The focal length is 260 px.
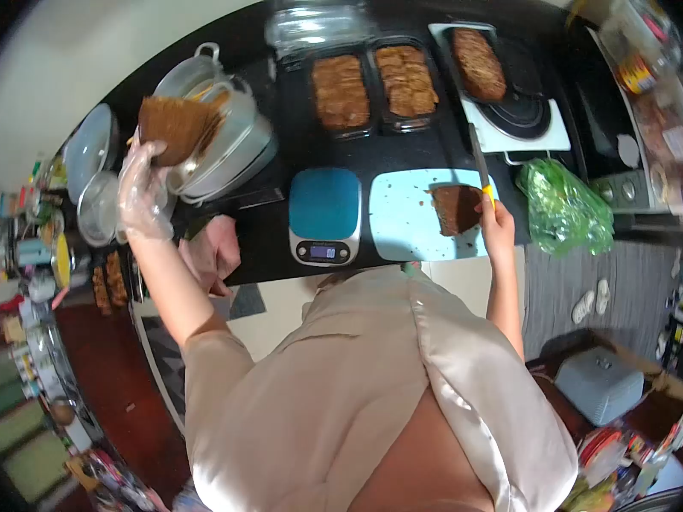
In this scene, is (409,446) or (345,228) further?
(345,228)

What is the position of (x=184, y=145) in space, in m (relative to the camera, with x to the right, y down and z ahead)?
(-0.218, -0.154, 0.295)

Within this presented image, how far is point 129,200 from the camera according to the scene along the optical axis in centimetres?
25.3

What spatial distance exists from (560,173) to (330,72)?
520 millimetres

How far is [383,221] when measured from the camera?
1.770ft

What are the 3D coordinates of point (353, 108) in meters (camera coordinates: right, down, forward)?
(0.022, -0.280, 0.444)

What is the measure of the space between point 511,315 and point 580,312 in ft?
5.13

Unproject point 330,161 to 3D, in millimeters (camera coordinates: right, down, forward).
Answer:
(-26, -206, 548)

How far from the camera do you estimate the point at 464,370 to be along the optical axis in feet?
0.68

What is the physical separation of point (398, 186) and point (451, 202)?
121 mm

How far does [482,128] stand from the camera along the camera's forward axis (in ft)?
1.44

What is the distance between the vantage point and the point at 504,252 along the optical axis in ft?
1.19

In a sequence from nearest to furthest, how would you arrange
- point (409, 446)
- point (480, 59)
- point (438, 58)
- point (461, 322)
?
point (409, 446), point (461, 322), point (480, 59), point (438, 58)

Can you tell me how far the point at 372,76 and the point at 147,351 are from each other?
2.37 meters

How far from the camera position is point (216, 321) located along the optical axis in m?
1.40

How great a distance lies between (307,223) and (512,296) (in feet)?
1.37

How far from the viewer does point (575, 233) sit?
39.5 cm

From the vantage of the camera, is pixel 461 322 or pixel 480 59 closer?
pixel 461 322

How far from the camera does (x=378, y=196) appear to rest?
1.766 ft

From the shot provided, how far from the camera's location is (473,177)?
0.50m

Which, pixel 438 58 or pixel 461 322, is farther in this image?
pixel 438 58

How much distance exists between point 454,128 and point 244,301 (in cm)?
138.8

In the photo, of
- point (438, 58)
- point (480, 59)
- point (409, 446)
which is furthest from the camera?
point (438, 58)
